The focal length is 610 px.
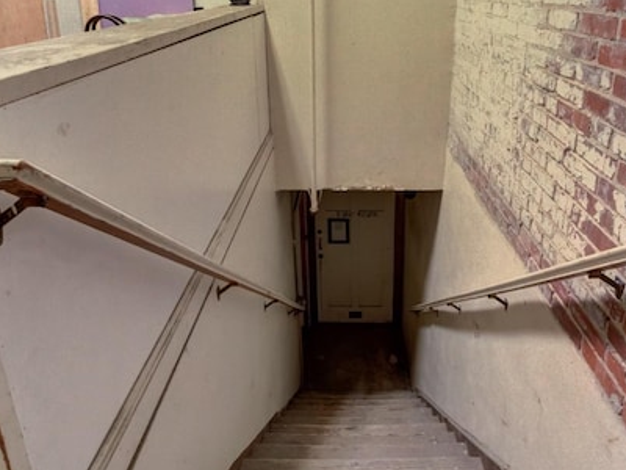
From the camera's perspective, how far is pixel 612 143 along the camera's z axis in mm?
1479

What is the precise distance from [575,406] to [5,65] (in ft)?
5.35

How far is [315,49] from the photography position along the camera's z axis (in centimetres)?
393

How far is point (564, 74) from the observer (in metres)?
1.82

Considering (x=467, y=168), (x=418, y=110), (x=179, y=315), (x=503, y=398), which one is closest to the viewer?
(x=179, y=315)

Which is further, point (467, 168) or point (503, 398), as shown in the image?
point (467, 168)

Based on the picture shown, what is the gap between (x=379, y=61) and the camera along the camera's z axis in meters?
4.00

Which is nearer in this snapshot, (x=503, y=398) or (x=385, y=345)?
(x=503, y=398)

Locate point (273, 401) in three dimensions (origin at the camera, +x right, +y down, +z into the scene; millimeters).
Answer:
(-259, 1096, 3938)

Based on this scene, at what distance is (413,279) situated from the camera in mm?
5896

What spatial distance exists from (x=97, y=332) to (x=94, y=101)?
1.57 feet

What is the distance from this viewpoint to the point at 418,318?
5310 millimetres

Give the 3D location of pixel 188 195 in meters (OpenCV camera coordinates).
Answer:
(-0.40, -0.13, 2.00)

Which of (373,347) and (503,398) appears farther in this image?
(373,347)

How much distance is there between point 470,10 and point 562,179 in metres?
1.89

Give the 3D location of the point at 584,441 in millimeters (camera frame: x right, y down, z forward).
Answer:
(764, 579, 1631)

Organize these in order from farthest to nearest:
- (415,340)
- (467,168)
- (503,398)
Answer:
(415,340) → (467,168) → (503,398)

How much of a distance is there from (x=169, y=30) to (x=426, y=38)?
2421mm

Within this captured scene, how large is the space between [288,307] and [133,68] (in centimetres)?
340

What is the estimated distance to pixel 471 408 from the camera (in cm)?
319

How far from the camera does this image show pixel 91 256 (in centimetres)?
126

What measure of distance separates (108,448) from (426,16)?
3345 mm

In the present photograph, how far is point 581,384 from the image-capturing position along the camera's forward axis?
1649 millimetres
